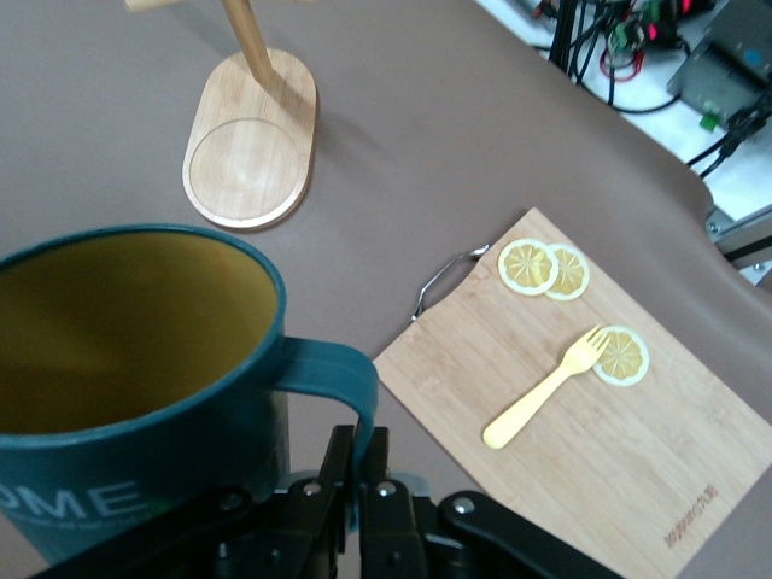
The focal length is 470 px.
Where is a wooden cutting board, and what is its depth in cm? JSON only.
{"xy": [631, 473], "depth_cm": 43.5}
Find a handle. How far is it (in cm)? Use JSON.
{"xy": [515, 416], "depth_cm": 43.8}
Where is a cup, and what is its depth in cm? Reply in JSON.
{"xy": [151, 367], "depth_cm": 16.7}
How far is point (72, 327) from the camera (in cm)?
14.5
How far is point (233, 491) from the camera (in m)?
0.113
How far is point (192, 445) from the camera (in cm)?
10.1
